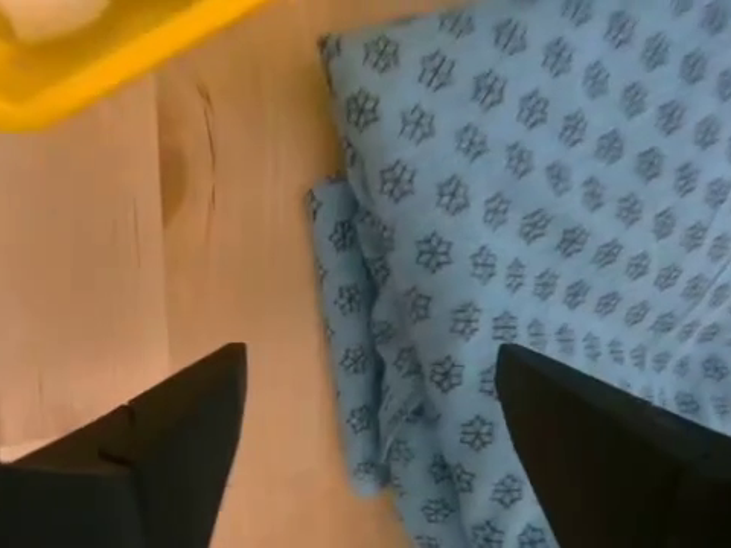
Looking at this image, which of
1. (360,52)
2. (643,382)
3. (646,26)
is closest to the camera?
(360,52)

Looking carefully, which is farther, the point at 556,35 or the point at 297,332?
the point at 297,332

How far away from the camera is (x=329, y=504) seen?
0.175m

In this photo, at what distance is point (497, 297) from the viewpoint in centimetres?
14.5

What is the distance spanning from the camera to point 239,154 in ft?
0.476

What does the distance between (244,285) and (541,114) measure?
10.0 centimetres

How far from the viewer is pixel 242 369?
0.322 ft

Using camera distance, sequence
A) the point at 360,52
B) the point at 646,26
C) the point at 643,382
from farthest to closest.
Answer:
the point at 643,382 → the point at 646,26 → the point at 360,52

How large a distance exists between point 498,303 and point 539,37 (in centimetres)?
7.4

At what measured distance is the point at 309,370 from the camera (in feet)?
0.540

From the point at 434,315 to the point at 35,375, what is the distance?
11.3 cm

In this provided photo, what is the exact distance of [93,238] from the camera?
0.132 meters

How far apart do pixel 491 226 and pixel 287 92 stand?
7.3cm

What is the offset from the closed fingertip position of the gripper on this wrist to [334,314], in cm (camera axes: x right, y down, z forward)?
(-1.4, -0.6, 5.1)

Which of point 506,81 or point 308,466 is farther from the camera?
point 308,466

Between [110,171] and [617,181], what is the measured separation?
152 millimetres

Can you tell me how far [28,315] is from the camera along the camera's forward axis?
5.04 inches

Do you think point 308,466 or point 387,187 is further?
point 308,466

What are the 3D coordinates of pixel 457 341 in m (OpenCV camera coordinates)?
(0.026, 0.019, 0.143)

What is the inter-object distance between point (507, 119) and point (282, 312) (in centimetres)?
8.8

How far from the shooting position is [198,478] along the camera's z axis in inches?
2.94

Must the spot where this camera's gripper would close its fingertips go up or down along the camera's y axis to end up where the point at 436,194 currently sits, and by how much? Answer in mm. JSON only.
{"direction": "up", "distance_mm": 41}

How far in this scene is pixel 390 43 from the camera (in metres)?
0.126

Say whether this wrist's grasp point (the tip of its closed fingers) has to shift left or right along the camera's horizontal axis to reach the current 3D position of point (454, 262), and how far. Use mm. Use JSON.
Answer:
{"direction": "right", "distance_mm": 21}

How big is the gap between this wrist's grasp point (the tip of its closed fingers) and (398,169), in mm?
52

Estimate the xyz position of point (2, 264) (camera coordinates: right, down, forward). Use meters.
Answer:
(-0.097, -0.003, 0.124)

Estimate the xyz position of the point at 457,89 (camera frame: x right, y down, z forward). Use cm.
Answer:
(2.4, -4.9, 13.2)
